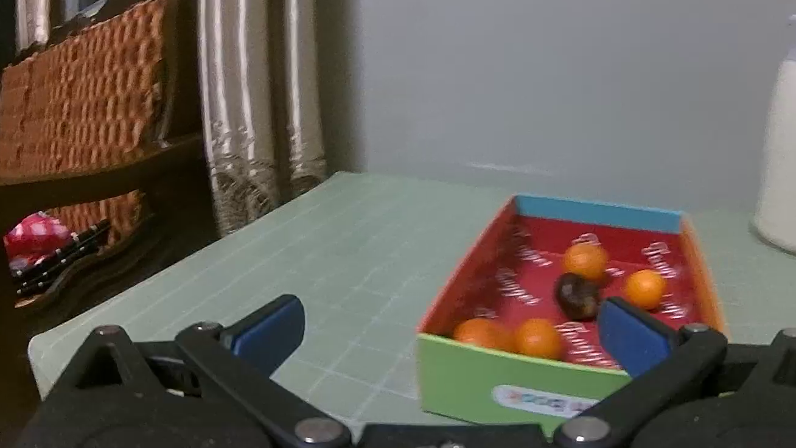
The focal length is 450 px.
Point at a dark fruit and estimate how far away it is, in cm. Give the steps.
Location: (578, 297)
Opposite edges: (572, 320), (581, 276)
Span in the image = √((581 - 572)² + (320 - 276)²) = 45 px
Actual span ≈ 3.4 cm
Depth = focal length · actual span / span in the image = 450 · 3.4 / 45 = 34.0 cm
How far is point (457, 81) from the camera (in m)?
0.659
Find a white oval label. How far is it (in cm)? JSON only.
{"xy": [510, 396], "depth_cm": 21.3}
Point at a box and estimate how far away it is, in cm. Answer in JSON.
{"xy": [507, 275], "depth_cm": 39.6}
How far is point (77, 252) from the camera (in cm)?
58.5
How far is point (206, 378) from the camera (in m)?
0.072
